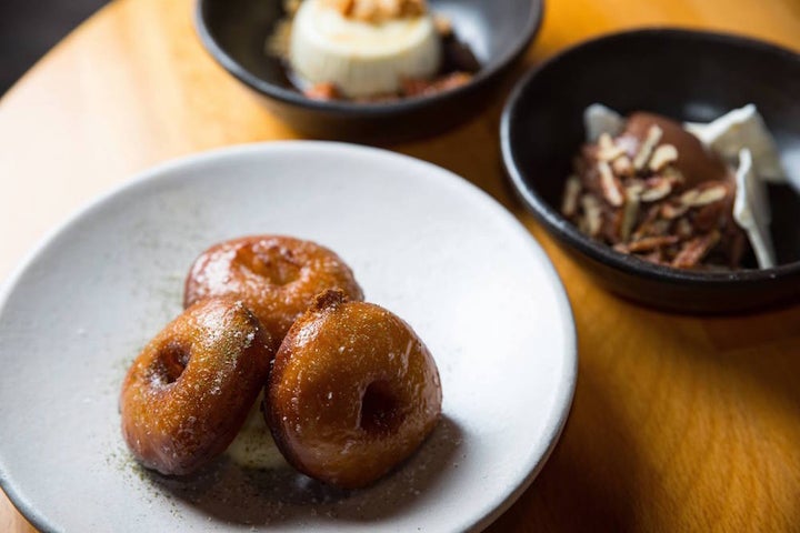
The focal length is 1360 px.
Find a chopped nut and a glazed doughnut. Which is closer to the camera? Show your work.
Chopped nut: pixel (652, 243), depth ≈ 58.6 cm
Glazed doughnut: pixel (351, 391), depth ≈ 46.7 cm
Compare the depths: 46.7 < 58.6
Closer to the camera: glazed doughnut
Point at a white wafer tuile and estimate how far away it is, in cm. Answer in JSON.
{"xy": [753, 210], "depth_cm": 59.2}
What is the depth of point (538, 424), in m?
0.48
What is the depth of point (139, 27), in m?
0.73
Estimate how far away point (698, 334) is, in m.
0.57
